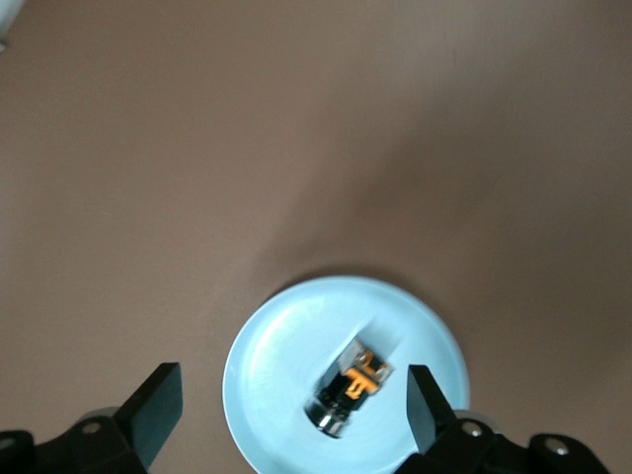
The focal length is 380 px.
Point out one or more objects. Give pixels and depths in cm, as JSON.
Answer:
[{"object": "switch", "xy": [353, 388], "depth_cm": 26.9}]

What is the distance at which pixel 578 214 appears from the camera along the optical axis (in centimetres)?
28.5

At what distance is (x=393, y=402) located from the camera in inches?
11.77

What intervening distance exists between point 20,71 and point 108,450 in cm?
33.3

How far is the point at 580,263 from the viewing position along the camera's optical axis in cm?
28.8

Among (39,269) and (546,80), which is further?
(39,269)

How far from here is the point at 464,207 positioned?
289 millimetres

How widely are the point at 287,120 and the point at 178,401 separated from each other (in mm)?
212

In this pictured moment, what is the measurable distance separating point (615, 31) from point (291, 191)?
0.259 m

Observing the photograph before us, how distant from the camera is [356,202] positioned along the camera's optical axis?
11.56 inches

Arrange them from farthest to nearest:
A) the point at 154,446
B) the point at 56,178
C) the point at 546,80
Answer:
1. the point at 56,178
2. the point at 546,80
3. the point at 154,446

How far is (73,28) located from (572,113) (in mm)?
383

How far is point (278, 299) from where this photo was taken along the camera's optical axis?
0.289m

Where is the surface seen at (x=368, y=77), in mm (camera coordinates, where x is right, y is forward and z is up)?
(37, 285, 122)

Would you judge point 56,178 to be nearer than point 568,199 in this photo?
No

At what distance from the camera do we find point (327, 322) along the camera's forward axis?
29.5cm

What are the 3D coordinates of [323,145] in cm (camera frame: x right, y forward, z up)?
(0.3, 29.1, 7.3)

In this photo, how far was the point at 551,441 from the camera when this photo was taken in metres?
0.096
